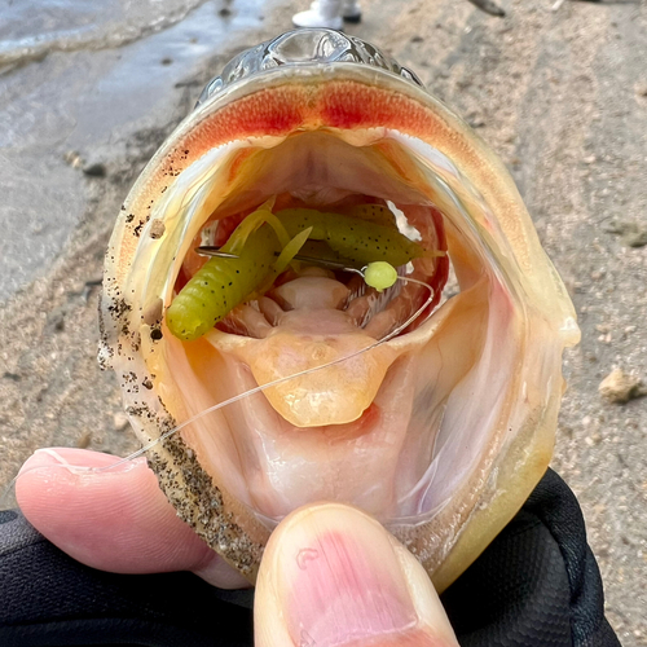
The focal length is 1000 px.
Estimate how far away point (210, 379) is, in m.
0.157
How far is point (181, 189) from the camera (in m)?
0.143
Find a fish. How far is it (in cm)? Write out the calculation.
Location: (269, 347)
Edge pixels: (246, 52), (436, 588)
Apparent size = sqrt((436 - 246)**2 + (588 - 52)**2) = 569 px
Physical size ~ 8.5 cm
Distance = focal length * physical size / apparent size = 1000 * 8.5 / 569 = 14.9 cm
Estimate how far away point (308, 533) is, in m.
0.138
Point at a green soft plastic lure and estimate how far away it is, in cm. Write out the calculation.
Location: (277, 251)
Edge pixels: (168, 308), (394, 225)
Apparent size = sqrt((394 - 168)**2 + (308 - 225)**2) = 241 px
Physical size ~ 3.8 cm
Distance = focal length * physical size / apparent size = 1000 * 3.8 / 241 = 15.8 cm
